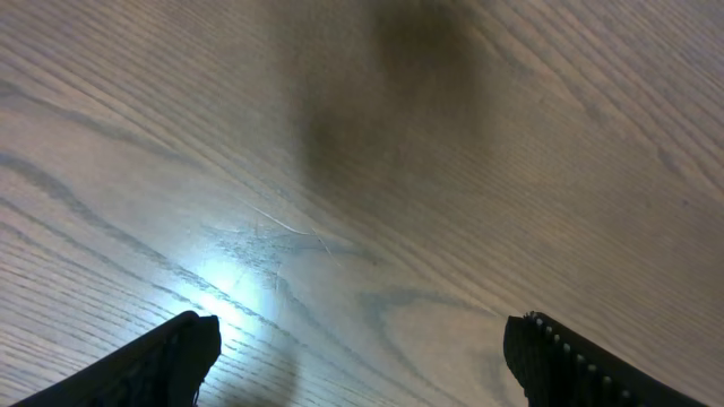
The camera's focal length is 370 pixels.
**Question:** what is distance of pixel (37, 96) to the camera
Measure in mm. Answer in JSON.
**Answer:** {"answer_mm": 232}

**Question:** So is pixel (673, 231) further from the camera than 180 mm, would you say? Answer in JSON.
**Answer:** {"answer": true}

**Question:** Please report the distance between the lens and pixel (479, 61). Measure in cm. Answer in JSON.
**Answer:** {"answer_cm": 28.4}

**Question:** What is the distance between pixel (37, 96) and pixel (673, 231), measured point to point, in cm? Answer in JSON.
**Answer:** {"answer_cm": 50.0}

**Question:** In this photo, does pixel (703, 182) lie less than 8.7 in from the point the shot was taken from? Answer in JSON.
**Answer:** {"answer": false}

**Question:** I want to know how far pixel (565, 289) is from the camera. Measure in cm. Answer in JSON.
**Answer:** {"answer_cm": 30.6}

